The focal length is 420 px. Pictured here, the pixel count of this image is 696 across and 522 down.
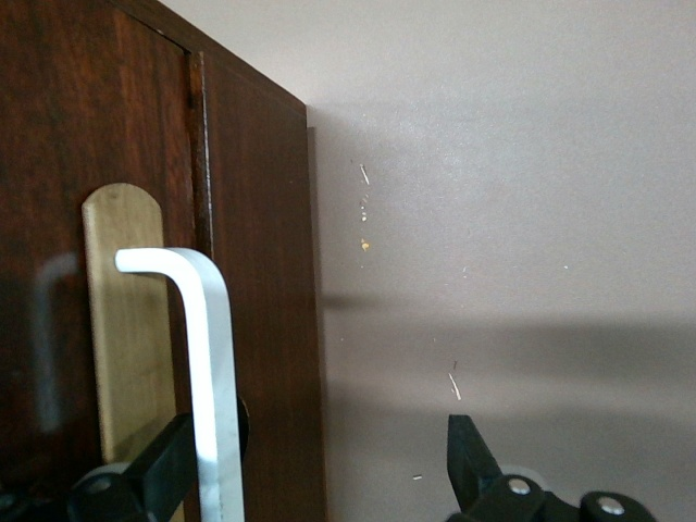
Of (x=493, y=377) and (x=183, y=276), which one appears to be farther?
(x=493, y=377)

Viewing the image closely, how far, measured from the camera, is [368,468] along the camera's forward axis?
278 mm

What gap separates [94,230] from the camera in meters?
0.120

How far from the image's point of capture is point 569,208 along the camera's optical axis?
23.0cm

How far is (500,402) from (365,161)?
16.7 centimetres

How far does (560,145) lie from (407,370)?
158 millimetres

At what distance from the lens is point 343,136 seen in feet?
0.876

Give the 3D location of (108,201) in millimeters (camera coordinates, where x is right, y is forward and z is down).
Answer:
(-73, 125, -19)

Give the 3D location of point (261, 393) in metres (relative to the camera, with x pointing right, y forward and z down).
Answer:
(-0.043, 0.202, 0.061)

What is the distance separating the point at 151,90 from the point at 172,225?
0.047 meters

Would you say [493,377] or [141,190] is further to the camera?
[493,377]

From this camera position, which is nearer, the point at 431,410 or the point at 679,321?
the point at 679,321

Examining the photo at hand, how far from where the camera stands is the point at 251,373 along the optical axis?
0.195 meters

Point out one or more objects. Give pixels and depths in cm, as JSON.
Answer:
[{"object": "bare table", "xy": [512, 218], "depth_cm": 23.9}, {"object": "pale wooden backing strip", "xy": [126, 325], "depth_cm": 12.9}, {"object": "handle", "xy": [211, 369], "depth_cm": 12.2}]

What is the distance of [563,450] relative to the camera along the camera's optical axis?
23.9cm

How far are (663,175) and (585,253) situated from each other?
0.176ft

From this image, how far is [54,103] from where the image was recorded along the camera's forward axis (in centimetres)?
11.3

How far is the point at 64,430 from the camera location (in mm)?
111
